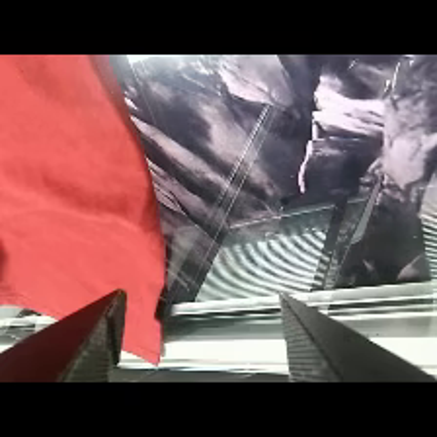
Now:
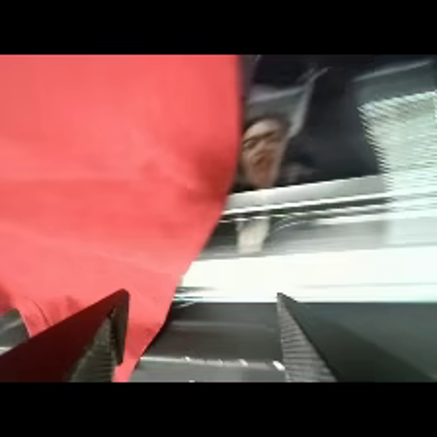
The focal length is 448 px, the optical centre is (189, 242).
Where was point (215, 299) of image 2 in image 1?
[265, 372]
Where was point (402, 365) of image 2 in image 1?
on the gripper
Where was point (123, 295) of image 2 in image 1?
on the gripper
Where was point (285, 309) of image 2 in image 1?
on the gripper
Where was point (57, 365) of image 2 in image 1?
on the gripper
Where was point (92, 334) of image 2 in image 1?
on the gripper
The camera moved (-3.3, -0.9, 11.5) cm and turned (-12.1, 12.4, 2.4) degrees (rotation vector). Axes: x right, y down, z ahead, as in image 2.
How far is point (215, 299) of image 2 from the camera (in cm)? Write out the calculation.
In image 1: (265, 372)
Lens distortion: small
Without the rotation = (265, 372) rotated by (12.1, -12.4, -2.4) degrees = (169, 271)
Parallax in x = 169 − 215 = -46 px
Pixels from centre = 169 − 189 = -20 px
Depth = (focal length × move right − pixels from centre × move ahead) ÷ parallax = (448 × (-3.3) − (-20) × 11.5) ÷ (-46) = (-1478.4 − (-230)) ÷ (-46) = -1248.4 ÷ (-46) = 27.1 cm
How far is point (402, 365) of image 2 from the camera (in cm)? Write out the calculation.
In image 1: it moves with the camera, so can't triangulate
Depth by eye ≈ 10.8 cm
